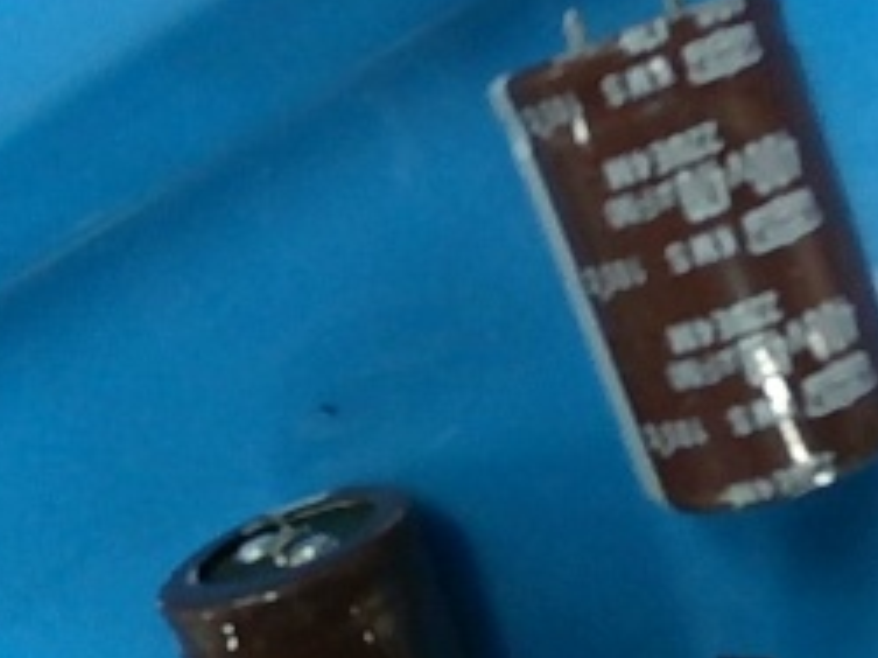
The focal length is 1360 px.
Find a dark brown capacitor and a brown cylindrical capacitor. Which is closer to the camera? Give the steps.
Dark brown capacitor: at (676, 162), depth ≈ 12.2 cm
Brown cylindrical capacitor: at (309, 617), depth ≈ 14.3 cm
Depths: 12.2 < 14.3
Closer: dark brown capacitor
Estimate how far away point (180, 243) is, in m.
0.159
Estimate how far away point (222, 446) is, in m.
0.165
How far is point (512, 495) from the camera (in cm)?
16.1
